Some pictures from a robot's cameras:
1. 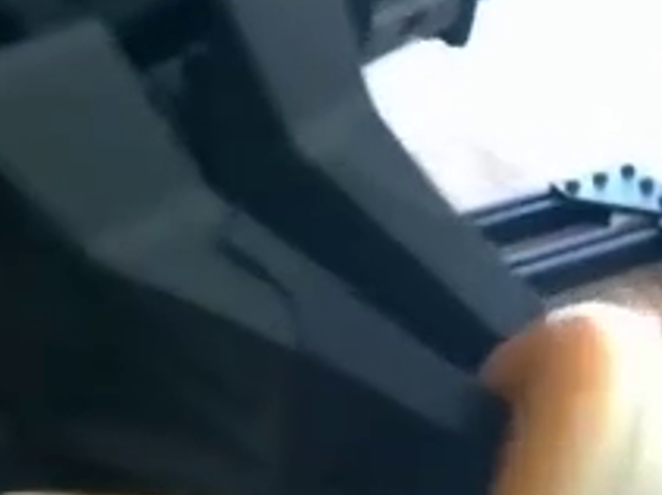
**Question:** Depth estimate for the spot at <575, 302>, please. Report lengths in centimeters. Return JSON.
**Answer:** {"result_cm": 55.9}

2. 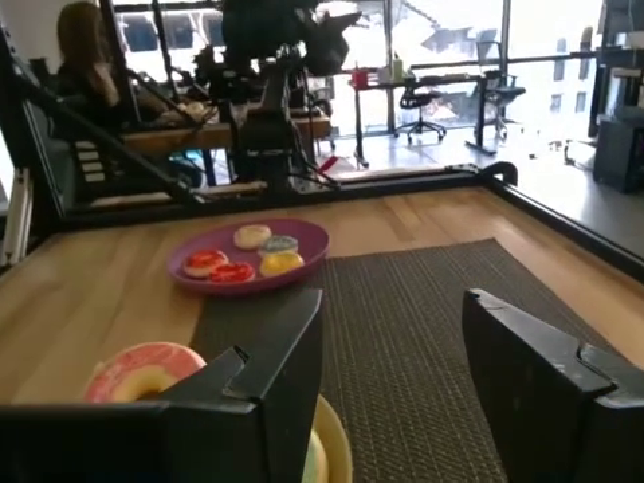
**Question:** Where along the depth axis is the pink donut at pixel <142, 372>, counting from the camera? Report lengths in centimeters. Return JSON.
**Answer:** {"result_cm": 29.8}

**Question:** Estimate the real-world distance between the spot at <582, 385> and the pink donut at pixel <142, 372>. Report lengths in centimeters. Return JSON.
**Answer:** {"result_cm": 29.2}

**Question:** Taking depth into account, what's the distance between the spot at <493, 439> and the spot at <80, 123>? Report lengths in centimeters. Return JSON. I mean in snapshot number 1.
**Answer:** {"result_cm": 5.6}

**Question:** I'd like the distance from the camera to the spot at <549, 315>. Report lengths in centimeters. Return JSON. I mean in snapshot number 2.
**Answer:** {"result_cm": 39.3}

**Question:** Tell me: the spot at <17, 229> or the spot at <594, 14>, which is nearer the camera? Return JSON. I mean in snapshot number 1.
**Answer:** {"result": "spot at <17, 229>"}

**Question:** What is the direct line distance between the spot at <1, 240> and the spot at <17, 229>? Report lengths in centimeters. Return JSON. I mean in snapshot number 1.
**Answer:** {"result_cm": 0.3}

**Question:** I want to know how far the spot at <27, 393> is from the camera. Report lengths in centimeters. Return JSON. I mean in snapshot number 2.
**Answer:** {"result_cm": 36.6}

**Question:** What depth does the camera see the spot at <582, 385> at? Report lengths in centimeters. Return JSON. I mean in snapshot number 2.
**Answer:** {"result_cm": 5.9}

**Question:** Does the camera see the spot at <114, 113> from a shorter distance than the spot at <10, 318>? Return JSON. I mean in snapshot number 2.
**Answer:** {"result": false}

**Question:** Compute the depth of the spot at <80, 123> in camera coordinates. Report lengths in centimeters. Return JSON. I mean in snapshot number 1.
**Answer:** {"result_cm": 11.6}

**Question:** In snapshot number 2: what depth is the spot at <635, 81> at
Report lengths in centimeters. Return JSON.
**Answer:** {"result_cm": 349.6}

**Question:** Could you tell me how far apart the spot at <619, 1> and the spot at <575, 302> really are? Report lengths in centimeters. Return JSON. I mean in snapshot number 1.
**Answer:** {"result_cm": 278.6}

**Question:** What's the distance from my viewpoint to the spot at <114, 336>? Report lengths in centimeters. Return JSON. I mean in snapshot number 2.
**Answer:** {"result_cm": 43.1}

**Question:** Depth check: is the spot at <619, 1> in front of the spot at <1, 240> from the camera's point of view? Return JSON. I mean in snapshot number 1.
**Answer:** {"result": false}

